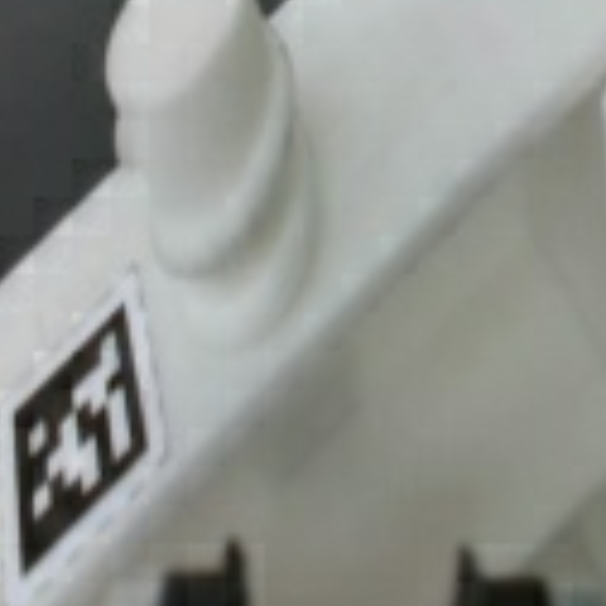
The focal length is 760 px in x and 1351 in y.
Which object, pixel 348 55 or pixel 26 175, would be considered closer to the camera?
pixel 348 55

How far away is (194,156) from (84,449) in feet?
0.113

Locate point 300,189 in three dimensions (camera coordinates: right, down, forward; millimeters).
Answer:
(0, -9, 104)

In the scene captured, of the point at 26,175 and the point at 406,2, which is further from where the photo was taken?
the point at 26,175

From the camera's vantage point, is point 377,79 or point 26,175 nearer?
point 377,79

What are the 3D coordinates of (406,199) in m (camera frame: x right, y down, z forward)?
(0.015, -0.008, 0.108)

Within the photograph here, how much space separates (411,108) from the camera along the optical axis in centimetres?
11.4

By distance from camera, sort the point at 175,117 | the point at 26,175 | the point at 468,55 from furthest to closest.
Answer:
the point at 26,175 > the point at 468,55 > the point at 175,117

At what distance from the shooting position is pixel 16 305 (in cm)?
13.3

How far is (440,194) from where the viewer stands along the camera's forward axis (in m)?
0.106

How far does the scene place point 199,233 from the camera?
0.324ft

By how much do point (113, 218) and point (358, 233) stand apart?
0.047 metres

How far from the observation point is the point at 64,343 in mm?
124

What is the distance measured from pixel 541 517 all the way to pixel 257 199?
0.252 feet

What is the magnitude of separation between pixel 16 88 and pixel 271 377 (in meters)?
0.396

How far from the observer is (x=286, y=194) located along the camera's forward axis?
102 millimetres

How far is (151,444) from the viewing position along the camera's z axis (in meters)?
0.108

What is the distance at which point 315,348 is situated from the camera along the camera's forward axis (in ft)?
0.347

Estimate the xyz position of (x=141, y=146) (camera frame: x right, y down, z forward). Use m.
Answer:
(-0.021, -0.011, 0.097)

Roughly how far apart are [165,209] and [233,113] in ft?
0.039

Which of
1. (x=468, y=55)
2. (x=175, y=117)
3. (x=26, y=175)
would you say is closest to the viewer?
(x=175, y=117)

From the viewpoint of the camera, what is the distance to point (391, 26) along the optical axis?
12.3 cm
